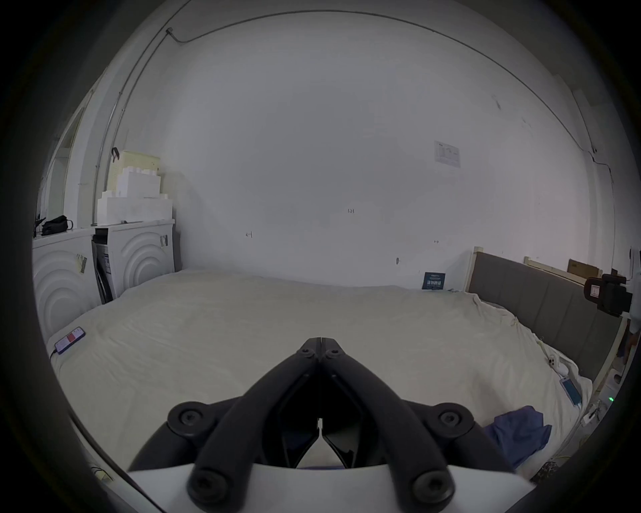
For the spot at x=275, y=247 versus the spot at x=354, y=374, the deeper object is the spot at x=275, y=247.
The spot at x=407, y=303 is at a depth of 35.7 inches.
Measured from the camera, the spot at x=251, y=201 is 45.5 inches away.
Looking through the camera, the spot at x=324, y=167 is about 43.1 inches away.
